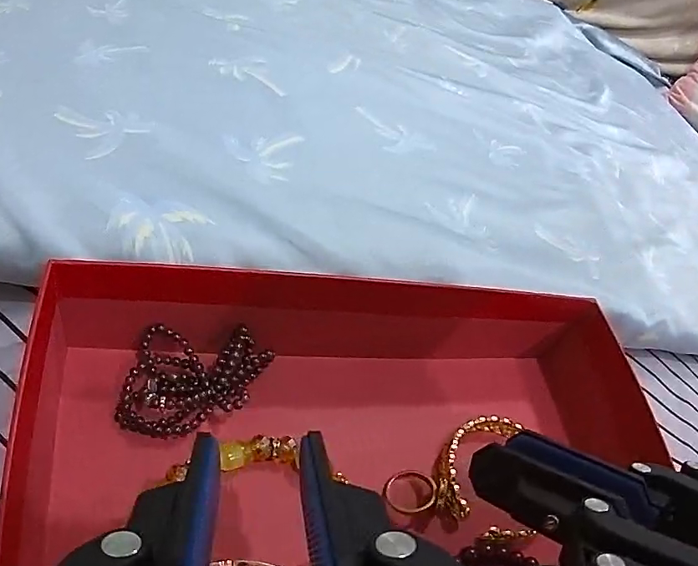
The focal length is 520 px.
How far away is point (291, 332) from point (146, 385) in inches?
2.33

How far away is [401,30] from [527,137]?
174 millimetres

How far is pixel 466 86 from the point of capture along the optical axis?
398 millimetres

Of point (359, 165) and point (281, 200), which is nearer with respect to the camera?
point (281, 200)

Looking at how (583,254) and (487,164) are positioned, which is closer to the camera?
(583,254)

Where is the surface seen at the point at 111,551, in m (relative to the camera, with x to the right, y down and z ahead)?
(-0.036, 0.043, 0.067)

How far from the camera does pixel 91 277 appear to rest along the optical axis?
15.6 cm

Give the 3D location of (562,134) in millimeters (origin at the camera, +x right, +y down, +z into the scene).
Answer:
(190, -128, 408)

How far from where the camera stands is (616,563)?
0.086 meters

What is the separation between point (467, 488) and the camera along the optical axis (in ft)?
0.640

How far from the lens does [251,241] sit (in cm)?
19.7

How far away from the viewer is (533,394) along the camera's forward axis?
24.3 centimetres

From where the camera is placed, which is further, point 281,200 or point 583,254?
point 583,254

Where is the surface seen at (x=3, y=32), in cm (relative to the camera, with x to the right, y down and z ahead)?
(-22.1, -17.6, 25.7)

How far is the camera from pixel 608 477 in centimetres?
13.3

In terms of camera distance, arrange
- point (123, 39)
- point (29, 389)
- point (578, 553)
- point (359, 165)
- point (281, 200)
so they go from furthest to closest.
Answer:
point (123, 39), point (359, 165), point (281, 200), point (29, 389), point (578, 553)

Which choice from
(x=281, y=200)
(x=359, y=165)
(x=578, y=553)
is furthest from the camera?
(x=359, y=165)

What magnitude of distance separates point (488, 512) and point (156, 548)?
15.5 cm

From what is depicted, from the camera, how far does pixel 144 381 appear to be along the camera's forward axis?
0.177m

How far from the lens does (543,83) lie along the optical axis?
51.0 centimetres

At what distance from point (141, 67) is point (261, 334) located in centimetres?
18.5

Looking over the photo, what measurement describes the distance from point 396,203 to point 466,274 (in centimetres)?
5.0

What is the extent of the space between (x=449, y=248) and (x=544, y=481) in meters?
0.130
